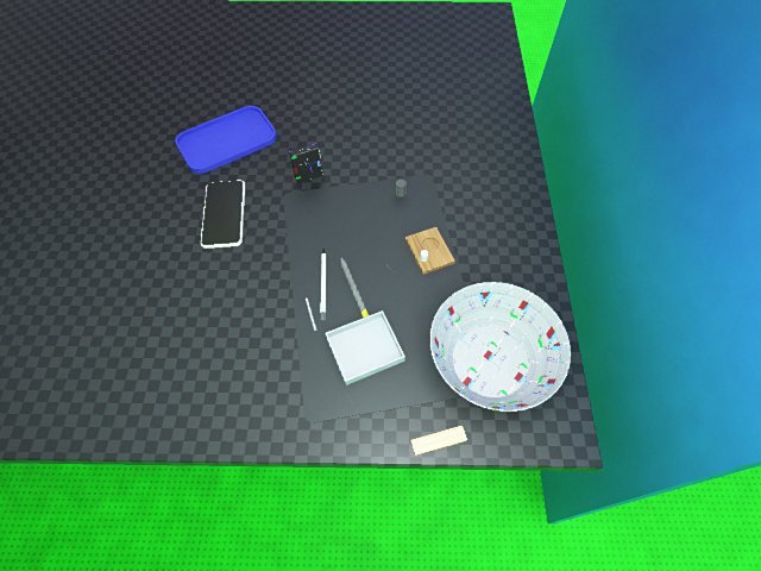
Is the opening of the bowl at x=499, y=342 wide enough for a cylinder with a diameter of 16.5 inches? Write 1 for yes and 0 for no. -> 0
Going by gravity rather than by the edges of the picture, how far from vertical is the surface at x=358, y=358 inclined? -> 90 deg
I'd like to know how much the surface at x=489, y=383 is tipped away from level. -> 0 deg
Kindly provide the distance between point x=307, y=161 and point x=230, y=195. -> 6.4 inches
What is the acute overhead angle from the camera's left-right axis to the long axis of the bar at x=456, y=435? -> 16 deg
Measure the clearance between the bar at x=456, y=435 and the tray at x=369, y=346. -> 4.5 inches
